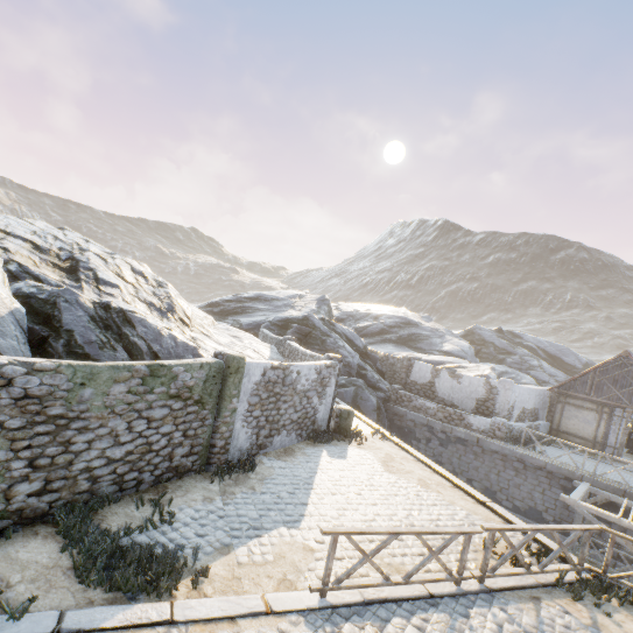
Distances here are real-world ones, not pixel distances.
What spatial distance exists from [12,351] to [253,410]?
20.3ft

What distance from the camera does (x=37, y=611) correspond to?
4715 millimetres

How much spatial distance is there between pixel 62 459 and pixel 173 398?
8.05 ft

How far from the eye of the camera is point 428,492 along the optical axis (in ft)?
37.3

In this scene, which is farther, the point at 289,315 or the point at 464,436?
the point at 289,315

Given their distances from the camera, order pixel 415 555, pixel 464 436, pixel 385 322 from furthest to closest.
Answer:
pixel 385 322, pixel 464 436, pixel 415 555

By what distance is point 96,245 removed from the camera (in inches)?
758

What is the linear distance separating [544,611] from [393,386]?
56.7 feet

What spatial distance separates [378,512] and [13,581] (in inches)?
297

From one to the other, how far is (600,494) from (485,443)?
5006 millimetres

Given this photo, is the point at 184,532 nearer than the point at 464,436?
Yes

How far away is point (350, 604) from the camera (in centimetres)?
604

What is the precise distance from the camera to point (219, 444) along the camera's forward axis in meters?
9.81

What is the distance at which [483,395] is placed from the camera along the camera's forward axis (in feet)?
70.3

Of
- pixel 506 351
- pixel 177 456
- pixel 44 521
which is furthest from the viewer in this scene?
pixel 506 351

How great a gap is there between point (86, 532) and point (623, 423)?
25.7 metres

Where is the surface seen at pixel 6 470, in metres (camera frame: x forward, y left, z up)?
(5.91, 5.21, -2.60)

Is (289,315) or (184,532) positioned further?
(289,315)

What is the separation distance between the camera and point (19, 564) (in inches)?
212

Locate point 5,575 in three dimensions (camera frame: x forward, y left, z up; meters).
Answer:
(5.16, 4.64, -3.87)

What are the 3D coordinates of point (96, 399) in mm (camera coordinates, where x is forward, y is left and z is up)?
(7012, 4306, -1633)

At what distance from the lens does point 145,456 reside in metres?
8.10

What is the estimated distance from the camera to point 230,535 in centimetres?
723
